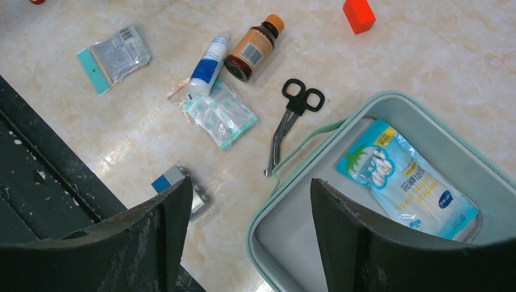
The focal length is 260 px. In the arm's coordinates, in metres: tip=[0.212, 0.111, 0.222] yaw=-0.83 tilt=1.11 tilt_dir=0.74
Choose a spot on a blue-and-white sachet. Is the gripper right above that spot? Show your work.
Blue-and-white sachet: at (404, 183)
Spot straight below the gripper: (252, 200)
Gap right in the picture ≈ 0.192 m
Gap up in the picture ≈ 0.021 m
Picture right, in the arm's axes = (cos(yaw), sin(yaw)) = (cos(-0.83), sin(-0.83)) = (0.675, -0.738)
Picture up, in the arm's axes = (-sin(yaw), cos(yaw)) = (0.738, 0.675)
Move = gap right · picture right + gap up · picture up = 0.192 · (0.675, -0.738) + 0.021 · (0.738, 0.675) = (0.145, -0.128) m
Goal = tip + move = (0.212, 0.111) + (0.145, -0.128) = (0.357, -0.017) m
Distance to move = √(0.145² + (-0.128)²) = 0.193 m
Lined up (within 0.02 m)? 0.193 ≥ 0.02, so no
